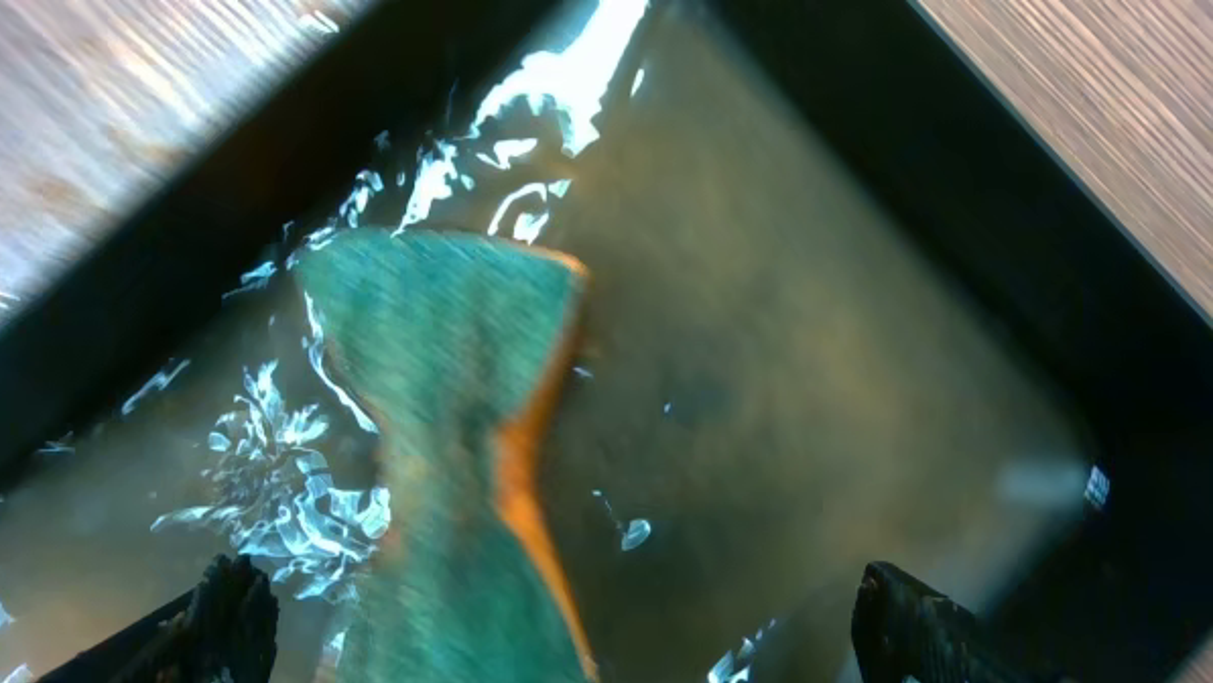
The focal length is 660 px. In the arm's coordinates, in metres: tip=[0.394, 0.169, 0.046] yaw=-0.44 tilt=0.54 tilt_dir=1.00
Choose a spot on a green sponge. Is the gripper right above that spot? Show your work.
Green sponge: at (448, 305)
Spot straight below the gripper: (548, 561)
Error right in the picture ~ -0.019 m
Error up in the picture ~ 0.047 m
Picture right, in the arm's axes = (cos(yaw), sin(yaw)) = (cos(-0.44), sin(-0.44)) = (0.905, -0.426)
Picture up, in the arm's axes = (-sin(yaw), cos(yaw)) = (0.426, 0.905)
Move = error right * picture right + error up * picture up = -0.019 * (0.905, -0.426) + 0.047 * (0.426, 0.905) = (0.003, 0.051) m
Goal = tip + move = (0.394, 0.169) + (0.003, 0.051) = (0.397, 0.220) m
Length of the move = sqrt(0.003**2 + 0.051**2) = 0.051 m
Lined up (within 0.02 m)? 0.051 >= 0.02, so no
